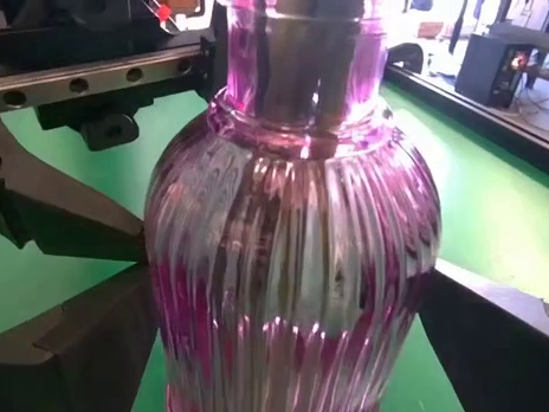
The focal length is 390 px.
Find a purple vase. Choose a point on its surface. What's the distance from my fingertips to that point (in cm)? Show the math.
Where the fingertips would meet: at (299, 275), depth ≈ 10.9 cm
Purple vase: at (294, 205), depth ≈ 7.1 cm
Ahead = object depth − fingertip depth = 7.1 − 10.9 = -3.8 cm
Right of the fingertips ≈ -0.5 cm
Down from the fingertips ≈ -1.9 cm
Distance = √(ahead² + right² + down²) = √((-3.8)² + (-0.5)² + (-1.9)²) = 4.3 cm
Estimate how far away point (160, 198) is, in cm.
8.2
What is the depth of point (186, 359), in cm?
8.9
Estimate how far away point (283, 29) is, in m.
0.064
